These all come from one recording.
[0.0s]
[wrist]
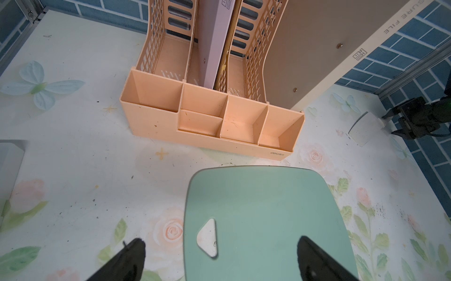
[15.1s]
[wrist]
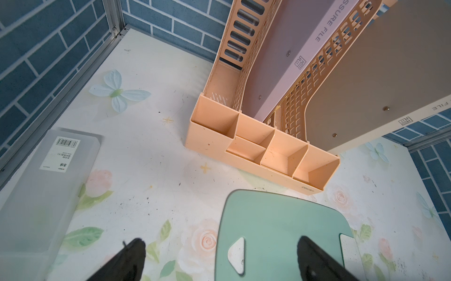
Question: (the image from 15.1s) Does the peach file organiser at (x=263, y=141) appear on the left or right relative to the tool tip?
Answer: right

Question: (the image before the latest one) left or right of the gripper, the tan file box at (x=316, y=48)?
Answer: right

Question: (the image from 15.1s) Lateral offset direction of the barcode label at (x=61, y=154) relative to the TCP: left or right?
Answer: left

